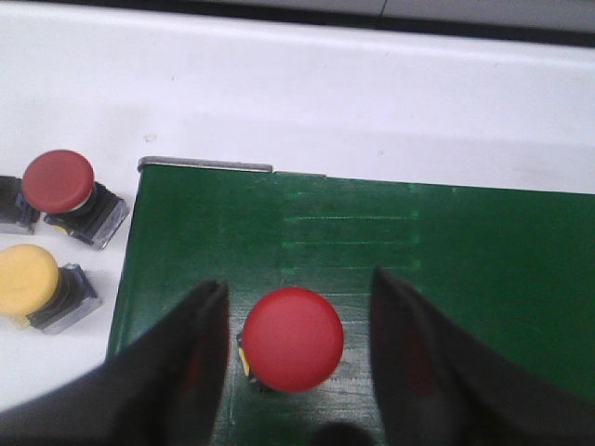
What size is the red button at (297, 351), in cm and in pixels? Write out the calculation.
Physical span ≈ 3.3 cm
Edges: (273, 291), (311, 386)
Apparent span = √((311 - 273)² + (386 - 291)²) = 102 px
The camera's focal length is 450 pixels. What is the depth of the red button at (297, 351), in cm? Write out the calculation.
Distance from the camera = focal length · physical span / apparent span = 450 · 3.3 / 102 = 14.6 cm
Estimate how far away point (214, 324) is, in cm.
10.4
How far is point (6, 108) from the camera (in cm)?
35.4
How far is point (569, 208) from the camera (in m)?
0.279
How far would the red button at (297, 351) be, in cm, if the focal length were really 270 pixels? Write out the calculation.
Distance from the camera = focal length · physical span / apparent span = 270 · 3.3 / 102 = 8.7 cm
